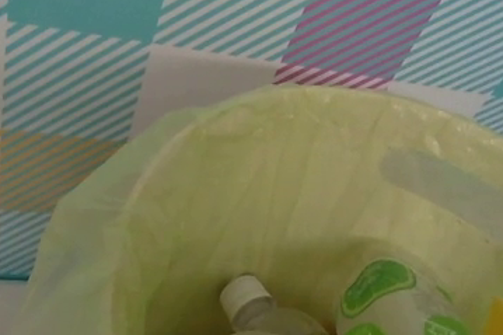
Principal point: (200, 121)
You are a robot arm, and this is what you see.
> Give the vector from the gripper fingertips to the green-labelled bottle in meters, in the camera frame with x right, y down, z forward.
(0.094, 0.061, 0.170)
